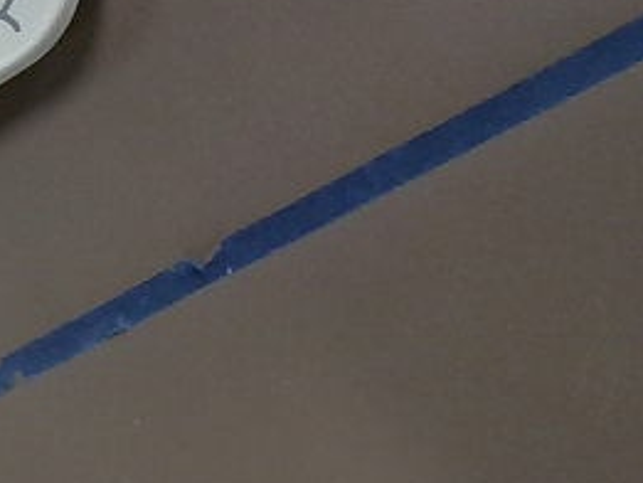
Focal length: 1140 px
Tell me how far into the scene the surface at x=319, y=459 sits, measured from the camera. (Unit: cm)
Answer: approximately 30.9 cm
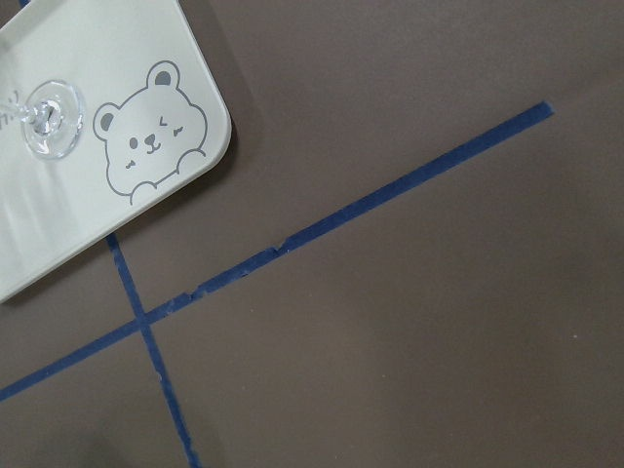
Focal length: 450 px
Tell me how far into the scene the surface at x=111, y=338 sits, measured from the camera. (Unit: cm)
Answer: approximately 36.9 cm
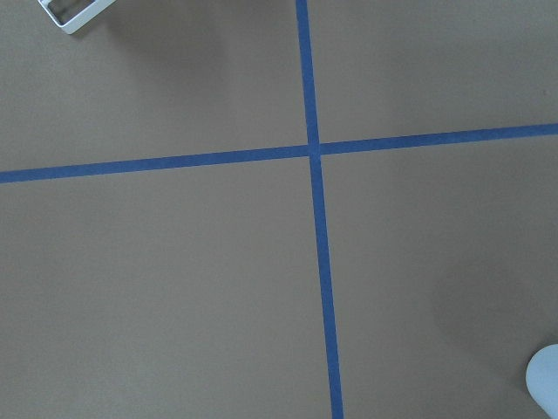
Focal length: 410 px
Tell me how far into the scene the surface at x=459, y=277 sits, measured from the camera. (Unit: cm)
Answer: approximately 35.2 cm
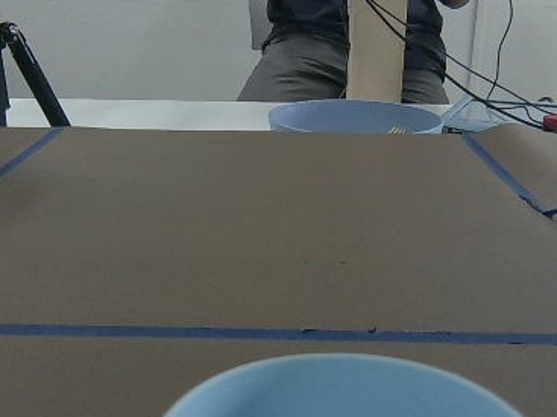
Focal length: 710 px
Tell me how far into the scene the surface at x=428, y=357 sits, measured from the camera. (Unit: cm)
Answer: approximately 30.8 cm
